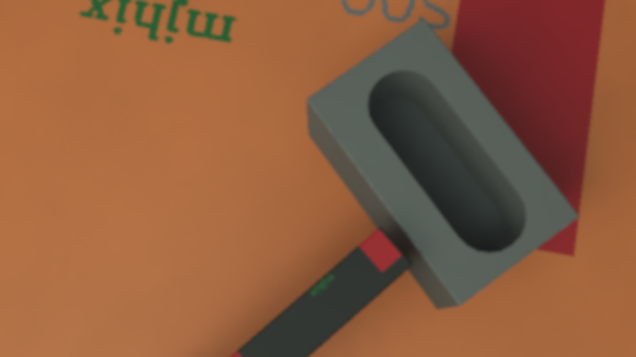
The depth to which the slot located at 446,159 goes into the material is 0.03 meters.
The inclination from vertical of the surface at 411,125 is 90 degrees.
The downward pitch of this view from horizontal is 79 degrees.
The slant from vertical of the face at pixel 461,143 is 0 degrees.
